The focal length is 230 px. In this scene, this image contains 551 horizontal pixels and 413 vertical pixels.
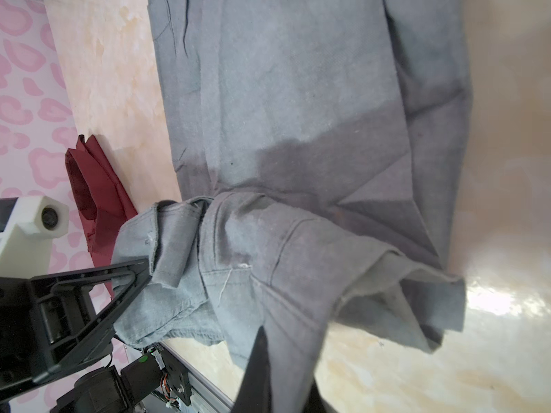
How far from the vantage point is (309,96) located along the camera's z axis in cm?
12.5

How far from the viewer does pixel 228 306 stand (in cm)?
12.9

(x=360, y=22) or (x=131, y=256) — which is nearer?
(x=360, y=22)

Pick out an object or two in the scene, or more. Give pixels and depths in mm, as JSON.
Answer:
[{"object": "maroon long sleeve shirt", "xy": [97, 193], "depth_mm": 384}]

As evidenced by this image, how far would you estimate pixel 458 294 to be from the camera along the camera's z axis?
11.7 centimetres

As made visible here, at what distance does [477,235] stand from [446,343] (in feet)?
0.199

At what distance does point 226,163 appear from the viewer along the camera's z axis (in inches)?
7.06

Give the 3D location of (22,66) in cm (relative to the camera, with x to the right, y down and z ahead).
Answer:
(-57.8, -29.9, 53.3)

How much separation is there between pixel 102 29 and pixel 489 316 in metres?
0.509

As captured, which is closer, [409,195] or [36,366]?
[409,195]

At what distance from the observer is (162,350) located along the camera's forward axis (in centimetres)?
43.6

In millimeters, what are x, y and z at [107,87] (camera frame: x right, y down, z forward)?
(-266, -176, 369)

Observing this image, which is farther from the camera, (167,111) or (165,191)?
(165,191)

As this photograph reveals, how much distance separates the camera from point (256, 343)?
8.2cm

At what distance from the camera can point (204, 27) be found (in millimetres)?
156

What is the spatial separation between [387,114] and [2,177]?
77.3 centimetres

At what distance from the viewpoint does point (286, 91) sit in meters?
0.131

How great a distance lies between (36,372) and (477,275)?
0.872ft
